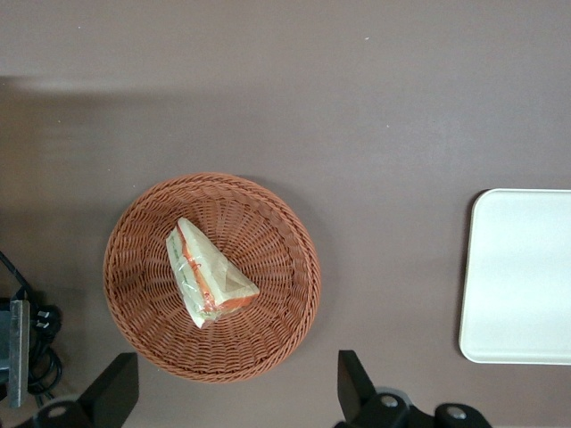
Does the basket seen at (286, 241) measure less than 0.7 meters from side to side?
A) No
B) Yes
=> B
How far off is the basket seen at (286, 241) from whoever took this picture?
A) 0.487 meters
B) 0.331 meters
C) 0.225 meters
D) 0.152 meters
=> A
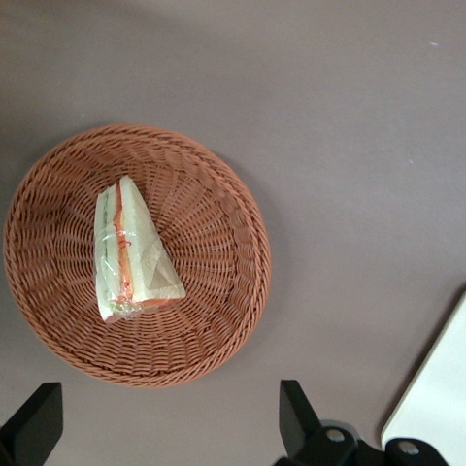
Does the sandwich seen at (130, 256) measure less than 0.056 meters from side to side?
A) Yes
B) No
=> B
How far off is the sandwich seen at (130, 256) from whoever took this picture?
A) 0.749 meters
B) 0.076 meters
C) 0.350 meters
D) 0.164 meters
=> C
